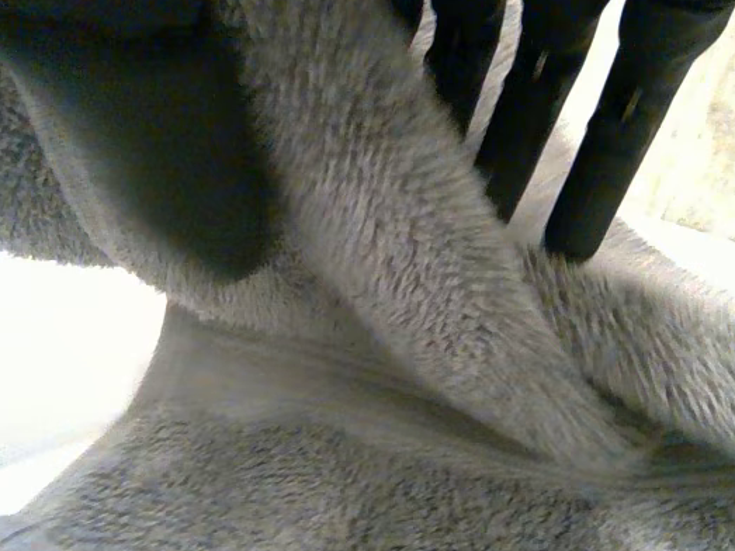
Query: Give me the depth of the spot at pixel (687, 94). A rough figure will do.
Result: about 53cm
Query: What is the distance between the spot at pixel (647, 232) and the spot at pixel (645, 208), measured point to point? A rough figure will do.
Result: about 10cm
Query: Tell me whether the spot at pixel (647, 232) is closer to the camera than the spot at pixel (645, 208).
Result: yep
